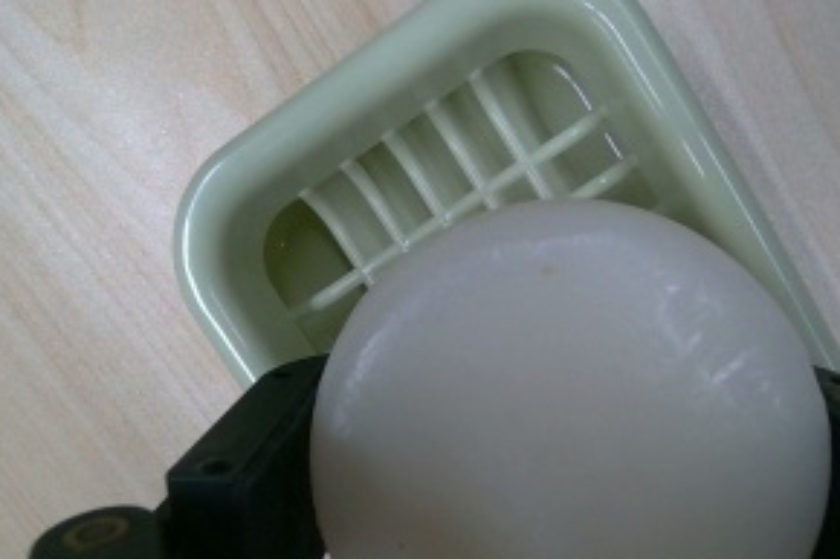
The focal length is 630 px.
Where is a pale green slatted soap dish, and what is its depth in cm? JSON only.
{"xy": [508, 102], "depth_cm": 10.9}
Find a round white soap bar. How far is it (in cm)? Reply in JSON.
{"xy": [572, 441], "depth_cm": 7.2}
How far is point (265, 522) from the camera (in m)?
0.069
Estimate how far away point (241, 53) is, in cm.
12.5
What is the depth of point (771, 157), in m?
0.122
